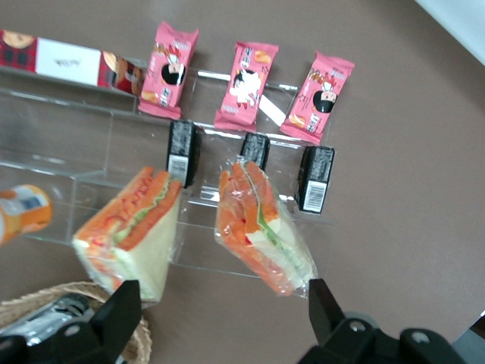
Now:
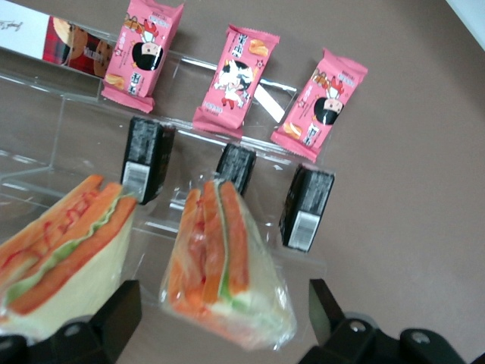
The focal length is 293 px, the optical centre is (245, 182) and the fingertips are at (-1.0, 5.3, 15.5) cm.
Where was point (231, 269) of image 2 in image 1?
[264, 209]
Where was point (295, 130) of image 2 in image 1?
[299, 120]
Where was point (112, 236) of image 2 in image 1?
[170, 206]
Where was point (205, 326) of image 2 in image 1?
[247, 262]
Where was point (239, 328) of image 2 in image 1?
[271, 265]
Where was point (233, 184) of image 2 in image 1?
[255, 163]
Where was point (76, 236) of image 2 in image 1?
[145, 206]
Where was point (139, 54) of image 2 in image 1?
[166, 74]
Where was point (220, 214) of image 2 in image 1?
[249, 180]
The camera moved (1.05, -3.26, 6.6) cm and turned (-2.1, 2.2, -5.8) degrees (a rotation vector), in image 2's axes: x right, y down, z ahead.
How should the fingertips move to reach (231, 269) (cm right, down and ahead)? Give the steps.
Same point in image 1: (264, 209)
Lens distortion: small
Without the rotation = (264, 209) rotated by (2.1, -2.2, 5.8) degrees = (250, 199)
Disparity in y = 199 - 269 = -70 px
Pixels from centre = 199 - 182 = 17 px
Depth = (focal length * move down - pixels from centre * move ahead) / disparity = (293 * (-3.26) - 17 * 6.6) / (-70) = (-955.18 - 112.2) / (-70) = -1067.38 / (-70) = 15.2 cm
Right of the camera = (x - centre x) * depth / focal length = (231 - 245) * 15.2 / 293 = -0.7 cm
Down from the camera = (y - centre y) * depth / focal length = (269 - 182) * 15.2 / 293 = 4.5 cm
Offset = (right, down, depth) - fingertips = (-0.7, 4.5, 15.2) - (-1.0, 5.3, 15.5) = (0.3, -0.8, -0.3) cm
Would closing now pinch that exact spot? yes
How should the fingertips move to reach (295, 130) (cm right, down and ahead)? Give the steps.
Same point in image 1: (299, 120)
Lens distortion: small
Without the rotation = (299, 120) rotated by (2.1, -2.2, 5.8) degrees = (294, 114)
Disparity in y = 114 - 130 = -16 px
Pixels from centre = 114 - 182 = -68 px
Depth = (focal length * move down - pixels from centre * move ahead) / disparity = (293 * (-3.26) - (-68) * 6.6) / (-16) = (-955.18 - (-448.8)) / (-16) = -506.38 / (-16) = 31.6 cm
Right of the camera = (x - centre x) * depth / focal length = (295 - 245) * 31.6 / 293 = 5.4 cm
Down from the camera = (y - centre y) * depth / focal length = (130 - 182) * 31.6 / 293 = -5.6 cm
Offset = (right, down, depth) - fingertips = (5.4, -5.6, 31.6) - (-1.0, 5.3, 15.5) = (6.4, -10.9, 16.1) cm
Would closing now pinch that exact spot? no
